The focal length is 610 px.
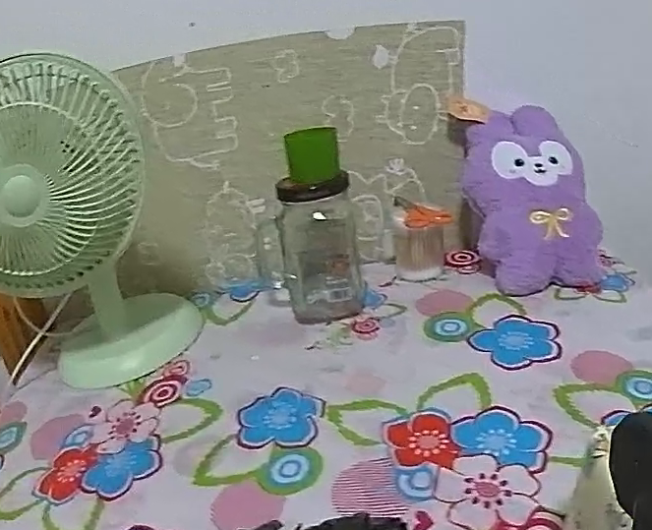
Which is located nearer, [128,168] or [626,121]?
[128,168]

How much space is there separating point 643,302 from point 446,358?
0.724ft

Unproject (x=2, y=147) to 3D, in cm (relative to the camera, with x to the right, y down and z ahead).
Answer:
(-27.1, -10.5, 44.2)

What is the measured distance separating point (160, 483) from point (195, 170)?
383mm

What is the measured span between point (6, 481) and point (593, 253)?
619mm

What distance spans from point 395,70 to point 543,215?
239mm

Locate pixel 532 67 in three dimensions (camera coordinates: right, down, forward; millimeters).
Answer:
(229, -242, 665)

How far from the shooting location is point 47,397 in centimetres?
57.5

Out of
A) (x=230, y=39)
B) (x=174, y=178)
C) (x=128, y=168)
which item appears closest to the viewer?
(x=128, y=168)

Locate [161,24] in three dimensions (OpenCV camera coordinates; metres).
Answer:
(-0.199, -0.273, 0.634)

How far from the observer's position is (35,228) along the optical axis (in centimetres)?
47.1

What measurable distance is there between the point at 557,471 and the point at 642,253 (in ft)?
1.677

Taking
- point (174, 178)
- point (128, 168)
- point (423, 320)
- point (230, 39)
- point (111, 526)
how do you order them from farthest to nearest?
point (174, 178) > point (230, 39) > point (423, 320) > point (128, 168) > point (111, 526)

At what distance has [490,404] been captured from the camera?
0.440 metres

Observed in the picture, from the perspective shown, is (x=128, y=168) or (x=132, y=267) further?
(x=132, y=267)

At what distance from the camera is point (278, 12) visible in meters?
0.638

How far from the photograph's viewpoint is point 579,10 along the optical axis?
638 mm

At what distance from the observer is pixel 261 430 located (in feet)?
1.521

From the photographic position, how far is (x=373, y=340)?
22.13 inches

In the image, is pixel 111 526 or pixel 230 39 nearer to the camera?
pixel 111 526

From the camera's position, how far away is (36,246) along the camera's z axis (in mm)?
479

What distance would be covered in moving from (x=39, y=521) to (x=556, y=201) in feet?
1.850

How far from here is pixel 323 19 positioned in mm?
643
